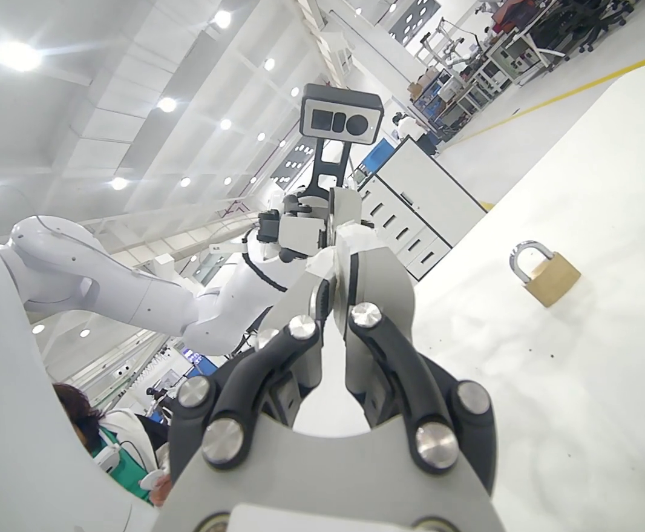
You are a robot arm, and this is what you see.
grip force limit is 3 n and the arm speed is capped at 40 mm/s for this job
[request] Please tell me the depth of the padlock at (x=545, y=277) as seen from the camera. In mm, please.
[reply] 265 mm
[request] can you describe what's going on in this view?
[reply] a robot gripper is in the foreground next to a white surface with a padlock lying on it. another white robot arm is on the left, with a person partly visible below it. behind them is a big bright indoor space with ceiling lights, cabinets and cluttered work tables.
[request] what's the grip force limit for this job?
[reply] the grip force limit is 3 n.
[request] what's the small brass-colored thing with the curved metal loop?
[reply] a padlock
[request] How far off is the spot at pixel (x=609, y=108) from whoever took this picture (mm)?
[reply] 392 mm
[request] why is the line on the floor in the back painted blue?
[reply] the line on the floor is actually yellow, not blue.
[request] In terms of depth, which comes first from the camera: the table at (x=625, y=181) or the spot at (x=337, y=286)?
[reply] The spot at (x=337, y=286)
